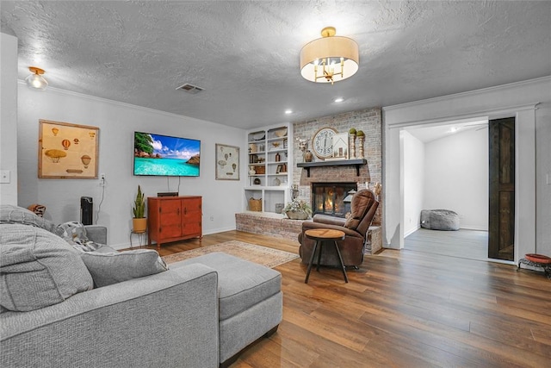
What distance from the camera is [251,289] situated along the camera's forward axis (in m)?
1.59

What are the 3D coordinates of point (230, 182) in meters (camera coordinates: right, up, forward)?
(-1.05, 0.04, 5.91)

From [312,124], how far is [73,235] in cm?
422

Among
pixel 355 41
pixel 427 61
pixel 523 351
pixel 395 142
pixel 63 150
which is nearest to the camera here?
pixel 523 351

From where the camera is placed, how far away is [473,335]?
1812 mm

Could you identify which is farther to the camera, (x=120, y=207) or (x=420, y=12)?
(x=120, y=207)

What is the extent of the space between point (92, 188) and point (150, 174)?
2.78 ft

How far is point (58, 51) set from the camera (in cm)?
248

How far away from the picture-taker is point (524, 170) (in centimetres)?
329

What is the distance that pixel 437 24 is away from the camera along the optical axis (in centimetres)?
207

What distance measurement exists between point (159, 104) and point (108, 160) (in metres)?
1.20

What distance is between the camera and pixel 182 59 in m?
2.64

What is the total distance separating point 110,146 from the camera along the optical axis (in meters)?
4.03

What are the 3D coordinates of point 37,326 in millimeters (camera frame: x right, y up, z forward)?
(-766, -457, 818)

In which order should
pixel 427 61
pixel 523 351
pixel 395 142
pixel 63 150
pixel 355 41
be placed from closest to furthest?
pixel 523 351 < pixel 355 41 < pixel 427 61 < pixel 63 150 < pixel 395 142

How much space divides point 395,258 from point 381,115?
2357 mm

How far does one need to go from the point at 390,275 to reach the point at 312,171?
2609 mm

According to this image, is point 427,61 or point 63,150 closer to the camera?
point 427,61

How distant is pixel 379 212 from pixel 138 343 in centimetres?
402

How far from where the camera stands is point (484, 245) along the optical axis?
4.49 meters

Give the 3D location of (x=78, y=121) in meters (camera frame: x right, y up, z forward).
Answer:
(-2.86, 0.92, 3.70)

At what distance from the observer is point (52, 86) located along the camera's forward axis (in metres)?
3.41

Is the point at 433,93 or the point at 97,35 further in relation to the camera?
the point at 433,93
